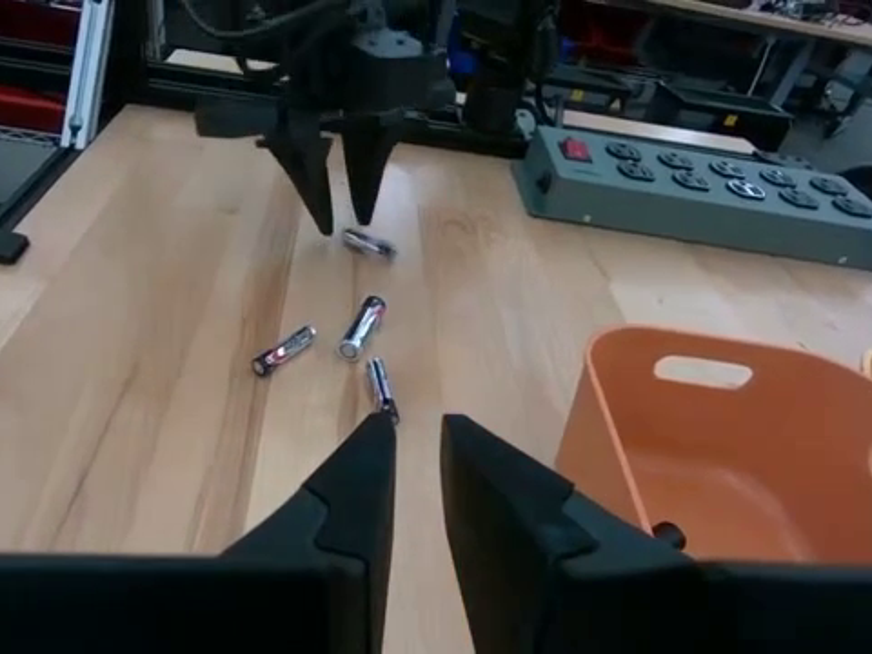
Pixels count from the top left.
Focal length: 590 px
[request] Measure how far the grey power strip near (604, 180) is from the gripper's fingertips.
[reply] It's 44.4 cm.
[request] Measure how far the orange bin near (736, 462) is from the gripper's fingertips.
[reply] It's 25.6 cm.
[request] Measure how far the silver-and-black battery near (378, 373) is from the gripper's fingertips.
[reply] It's 21.1 cm.
